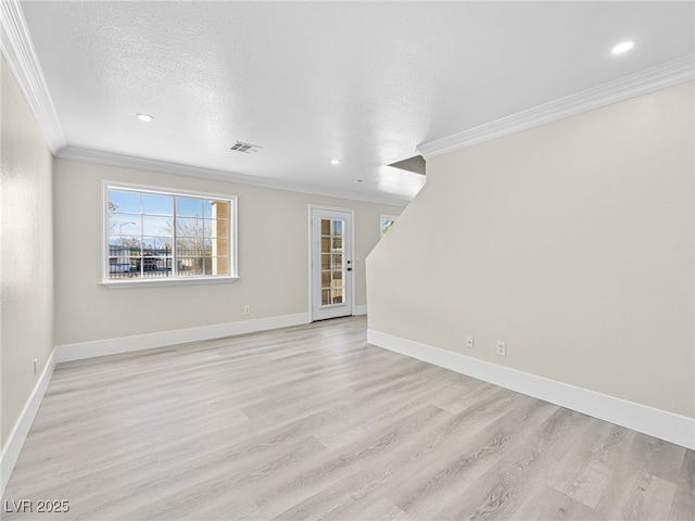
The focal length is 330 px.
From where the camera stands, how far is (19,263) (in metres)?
2.05

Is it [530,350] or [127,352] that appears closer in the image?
[530,350]

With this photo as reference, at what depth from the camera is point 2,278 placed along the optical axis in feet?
5.65

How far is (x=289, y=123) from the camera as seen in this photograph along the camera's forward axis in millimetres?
3016

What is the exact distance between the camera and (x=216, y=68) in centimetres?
214

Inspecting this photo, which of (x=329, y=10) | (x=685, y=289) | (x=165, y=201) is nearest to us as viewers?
(x=329, y=10)

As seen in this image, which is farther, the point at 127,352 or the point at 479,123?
the point at 127,352

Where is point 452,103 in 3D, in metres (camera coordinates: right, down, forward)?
(0.85, -1.27, 2.62)

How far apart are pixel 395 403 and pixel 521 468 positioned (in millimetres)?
1012

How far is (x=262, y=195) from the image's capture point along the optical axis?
522 cm

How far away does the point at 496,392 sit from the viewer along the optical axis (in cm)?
287

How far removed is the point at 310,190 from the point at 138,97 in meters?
3.35

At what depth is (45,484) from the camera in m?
1.72

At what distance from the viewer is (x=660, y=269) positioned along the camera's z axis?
216cm

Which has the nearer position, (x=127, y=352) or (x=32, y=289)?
(x=32, y=289)

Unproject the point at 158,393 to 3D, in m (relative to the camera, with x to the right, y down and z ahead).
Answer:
(-1.67, 1.17, 2.86)

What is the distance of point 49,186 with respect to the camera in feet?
10.8

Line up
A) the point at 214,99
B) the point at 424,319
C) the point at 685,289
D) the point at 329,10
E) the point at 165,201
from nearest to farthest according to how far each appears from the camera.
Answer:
the point at 329,10 → the point at 685,289 → the point at 214,99 → the point at 424,319 → the point at 165,201

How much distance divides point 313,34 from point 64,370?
399 cm

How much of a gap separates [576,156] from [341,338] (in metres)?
3.49

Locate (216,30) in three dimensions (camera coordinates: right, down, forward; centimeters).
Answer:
(-72, -126, 178)

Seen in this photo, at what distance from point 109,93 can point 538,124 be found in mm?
3418

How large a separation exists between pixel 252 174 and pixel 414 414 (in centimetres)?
391
